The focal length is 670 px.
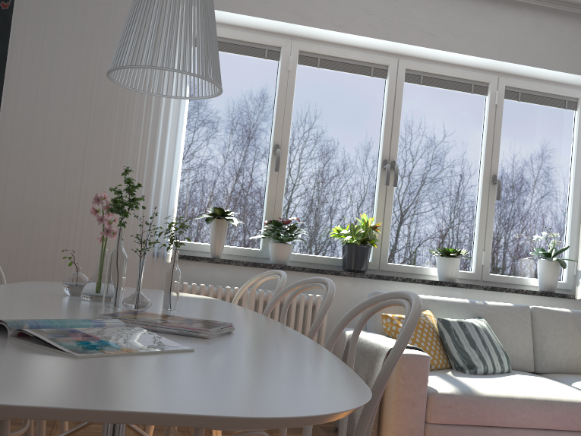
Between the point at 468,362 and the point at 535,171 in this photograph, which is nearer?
the point at 468,362

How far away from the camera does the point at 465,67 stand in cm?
476

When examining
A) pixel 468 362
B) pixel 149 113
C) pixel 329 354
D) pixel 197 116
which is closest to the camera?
pixel 329 354

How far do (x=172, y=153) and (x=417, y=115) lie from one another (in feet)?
5.80

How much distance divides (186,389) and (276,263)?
3285mm

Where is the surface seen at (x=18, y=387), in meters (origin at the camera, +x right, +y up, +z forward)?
(-0.33, -0.21, 0.81)

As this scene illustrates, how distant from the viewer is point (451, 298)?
4.09m

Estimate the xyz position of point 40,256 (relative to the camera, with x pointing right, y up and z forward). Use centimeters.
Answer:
(-140, -22, 374)

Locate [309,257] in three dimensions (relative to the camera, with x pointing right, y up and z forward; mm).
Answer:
(124, -262, 4425)

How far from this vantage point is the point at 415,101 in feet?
15.4

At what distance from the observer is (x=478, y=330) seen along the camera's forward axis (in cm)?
377

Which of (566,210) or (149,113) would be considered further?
(566,210)

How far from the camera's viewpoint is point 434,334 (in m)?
3.73

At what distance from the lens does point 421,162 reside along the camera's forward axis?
15.4 ft

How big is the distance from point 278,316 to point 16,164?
1719mm

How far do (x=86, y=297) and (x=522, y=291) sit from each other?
3277mm

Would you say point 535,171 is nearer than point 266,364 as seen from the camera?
No

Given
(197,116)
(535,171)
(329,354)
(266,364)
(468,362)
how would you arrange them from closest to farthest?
(266,364) → (329,354) → (468,362) → (197,116) → (535,171)

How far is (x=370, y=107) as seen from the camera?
4.61 metres

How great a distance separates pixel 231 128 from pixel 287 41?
693 millimetres

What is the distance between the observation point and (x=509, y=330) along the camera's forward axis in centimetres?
408

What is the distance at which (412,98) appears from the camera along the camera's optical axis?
185 inches

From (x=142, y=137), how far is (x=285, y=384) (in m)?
3.08
